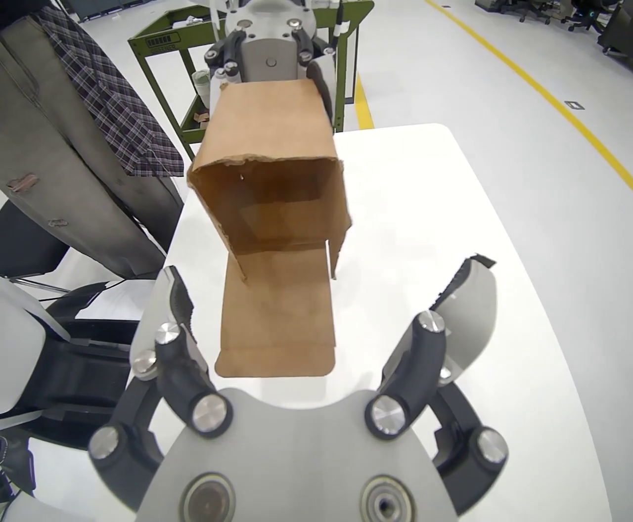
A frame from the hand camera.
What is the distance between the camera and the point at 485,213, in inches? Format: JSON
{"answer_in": 15.2}
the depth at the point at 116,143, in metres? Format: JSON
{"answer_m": 0.536}
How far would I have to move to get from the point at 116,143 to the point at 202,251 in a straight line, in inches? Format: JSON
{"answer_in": 15.0}
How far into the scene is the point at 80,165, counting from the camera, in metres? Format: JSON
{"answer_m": 0.508}
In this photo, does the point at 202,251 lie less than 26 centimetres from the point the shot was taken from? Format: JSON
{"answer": false}
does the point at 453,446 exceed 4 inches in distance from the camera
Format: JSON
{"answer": false}
